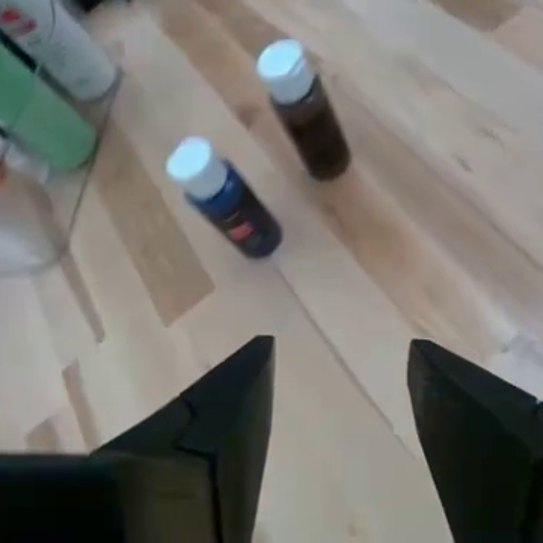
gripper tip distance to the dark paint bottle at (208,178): 18.1cm
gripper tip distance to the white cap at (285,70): 20.6cm
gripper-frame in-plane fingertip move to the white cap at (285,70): left 1.9cm; up 6.6cm
